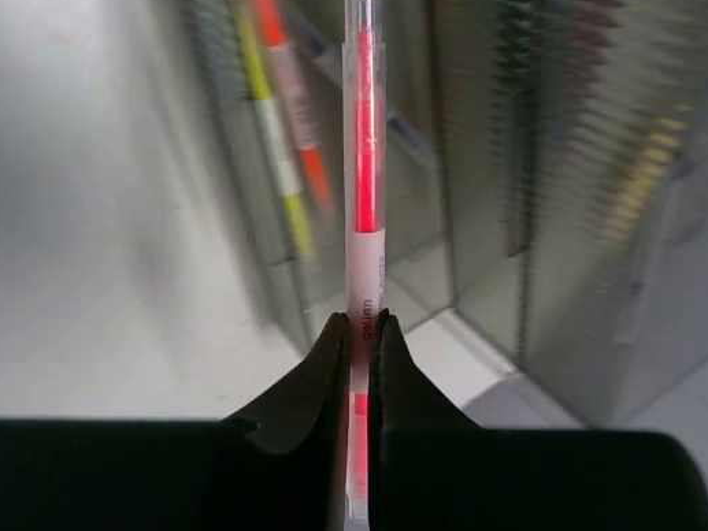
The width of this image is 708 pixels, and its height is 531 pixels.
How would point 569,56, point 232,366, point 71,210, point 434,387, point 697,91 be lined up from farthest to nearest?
1. point 232,366
2. point 71,210
3. point 569,56
4. point 697,91
5. point 434,387

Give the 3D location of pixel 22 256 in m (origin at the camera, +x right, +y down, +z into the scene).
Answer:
(-0.126, -0.003, 0.211)

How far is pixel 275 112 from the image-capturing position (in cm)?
23.7

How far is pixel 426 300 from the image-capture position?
0.377m

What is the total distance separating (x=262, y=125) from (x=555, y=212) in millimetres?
130

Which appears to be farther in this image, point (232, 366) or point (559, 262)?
point (232, 366)

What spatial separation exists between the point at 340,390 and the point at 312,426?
18 mm

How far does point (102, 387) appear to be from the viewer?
26.4cm

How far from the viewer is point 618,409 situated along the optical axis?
20.7cm

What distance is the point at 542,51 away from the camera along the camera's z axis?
0.480 ft

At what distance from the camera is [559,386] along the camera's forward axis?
236 millimetres

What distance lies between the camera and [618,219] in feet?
0.500

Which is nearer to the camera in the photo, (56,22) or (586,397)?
(56,22)

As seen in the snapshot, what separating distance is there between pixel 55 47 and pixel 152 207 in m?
0.069

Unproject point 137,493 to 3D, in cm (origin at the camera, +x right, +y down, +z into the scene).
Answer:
(-1.3, 1.4, 3.3)

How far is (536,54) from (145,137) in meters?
0.148

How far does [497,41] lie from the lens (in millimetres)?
160
